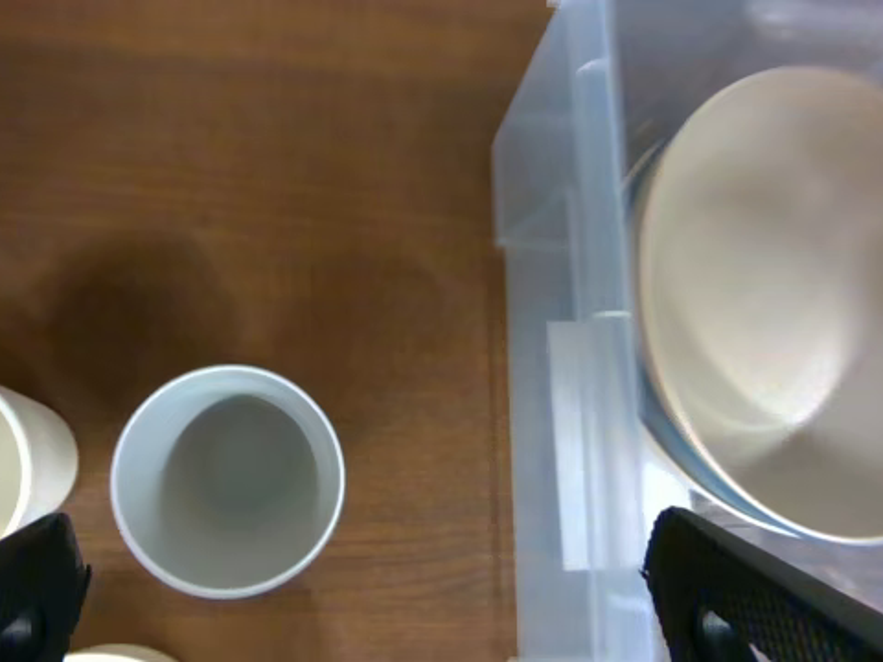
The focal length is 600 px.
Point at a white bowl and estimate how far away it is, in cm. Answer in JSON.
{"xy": [801, 227], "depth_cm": 31.1}
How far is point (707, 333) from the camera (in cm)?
29.7
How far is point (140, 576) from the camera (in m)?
0.271
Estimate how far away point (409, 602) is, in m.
0.285
